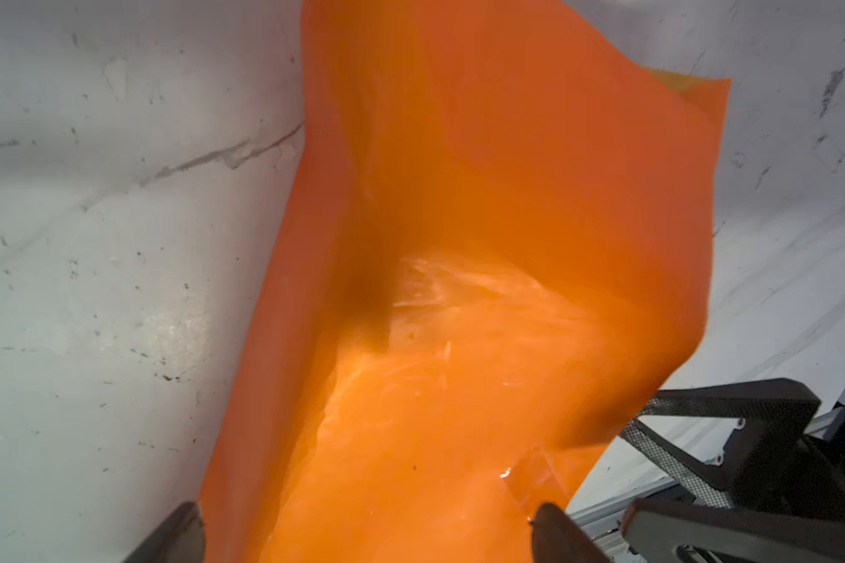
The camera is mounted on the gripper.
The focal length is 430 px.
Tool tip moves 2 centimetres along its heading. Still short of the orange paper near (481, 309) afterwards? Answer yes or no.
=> Yes
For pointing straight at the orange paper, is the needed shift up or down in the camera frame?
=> Up
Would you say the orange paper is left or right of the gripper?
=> Right
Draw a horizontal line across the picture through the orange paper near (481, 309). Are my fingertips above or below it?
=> Below
